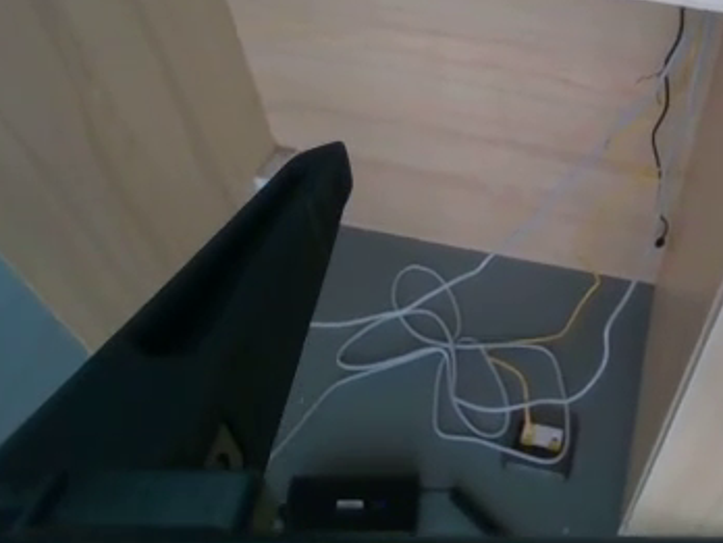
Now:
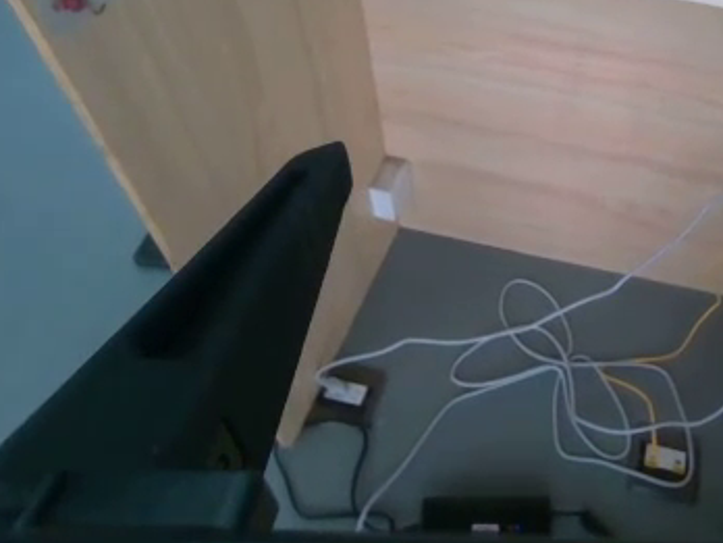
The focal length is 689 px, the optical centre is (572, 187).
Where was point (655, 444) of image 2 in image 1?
[531, 421]
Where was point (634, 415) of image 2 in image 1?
[513, 393]
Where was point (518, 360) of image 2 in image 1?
[404, 343]
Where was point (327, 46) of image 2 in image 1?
[179, 33]
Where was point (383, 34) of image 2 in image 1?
[248, 22]
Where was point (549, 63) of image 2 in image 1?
[405, 47]
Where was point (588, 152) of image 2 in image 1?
[460, 136]
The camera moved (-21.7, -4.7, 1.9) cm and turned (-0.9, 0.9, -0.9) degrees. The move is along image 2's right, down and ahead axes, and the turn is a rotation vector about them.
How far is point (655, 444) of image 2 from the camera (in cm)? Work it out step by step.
Match in image 1: (531, 421)
Lens distortion: small
Corrected for the turn = (531, 421) rotated by (0.9, -0.9, 0.9) degrees = (517, 408)
Disparity in x = 517 - 655 = -138 px
Pixels from centre = 517 - 572 = -55 px
Depth = (focal length * move right - pixels from centre * move ahead) / disparity = (689 * (-21.7) - (-55) * 1.9) / (-138) = (-14951.3 - (-104.5)) / (-138) = -14846.8 / (-138) = 107.6 cm
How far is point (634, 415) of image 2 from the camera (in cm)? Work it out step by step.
Match in image 1: (513, 393)
Lens distortion: small
Corrected for the turn = (513, 393) rotated by (0.9, -0.9, 0.9) degrees = (499, 381)
Disparity in x = 499 - 634 = -135 px
Pixels from centre = 499 - 572 = -73 px
Depth = (focal length * move right - pixels from centre * move ahead) / disparity = (689 * (-21.7) - (-73) * 1.9) / (-135) = (-14951.3 - (-138.7)) / (-135) = -14812.6 / (-135) = 109.7 cm
